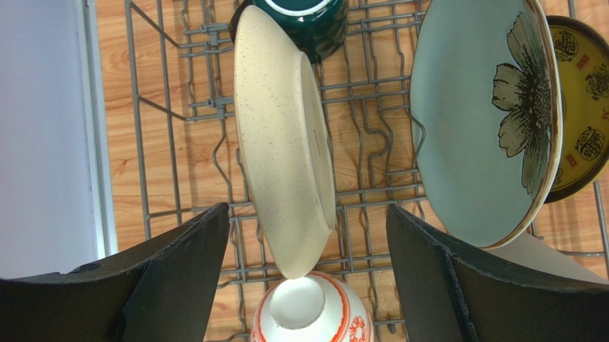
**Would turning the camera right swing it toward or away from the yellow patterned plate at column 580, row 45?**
Toward

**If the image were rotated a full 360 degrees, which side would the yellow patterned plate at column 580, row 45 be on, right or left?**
Right

